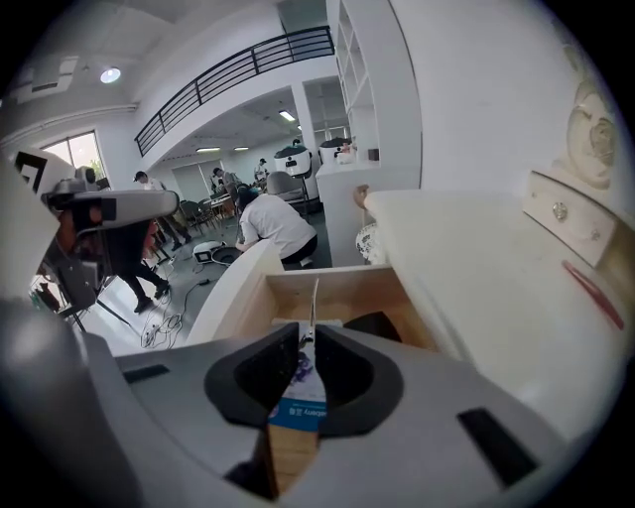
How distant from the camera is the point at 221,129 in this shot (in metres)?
2.846

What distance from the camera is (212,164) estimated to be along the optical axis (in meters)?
3.772

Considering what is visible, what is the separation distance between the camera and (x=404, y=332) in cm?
17.2

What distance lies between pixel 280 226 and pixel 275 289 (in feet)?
2.566

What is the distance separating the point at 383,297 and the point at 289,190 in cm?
178.5

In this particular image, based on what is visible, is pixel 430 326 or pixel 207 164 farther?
pixel 207 164

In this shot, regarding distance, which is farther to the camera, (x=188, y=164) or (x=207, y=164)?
(x=207, y=164)

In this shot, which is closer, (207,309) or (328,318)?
(207,309)

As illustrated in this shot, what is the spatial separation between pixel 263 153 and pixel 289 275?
4.564 meters

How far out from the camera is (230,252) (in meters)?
1.761

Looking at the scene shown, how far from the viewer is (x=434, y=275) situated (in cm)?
9.5

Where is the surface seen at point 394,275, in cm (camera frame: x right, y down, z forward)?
(11.6, 2.9, 18.7)

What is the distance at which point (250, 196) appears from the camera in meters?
1.077

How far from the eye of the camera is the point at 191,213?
318.1 centimetres

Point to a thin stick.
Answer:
[312, 307]

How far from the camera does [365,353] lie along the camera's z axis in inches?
2.50

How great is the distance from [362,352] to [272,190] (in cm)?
190.7

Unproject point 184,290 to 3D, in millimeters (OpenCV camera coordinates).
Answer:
(-1557, 455, 1536)
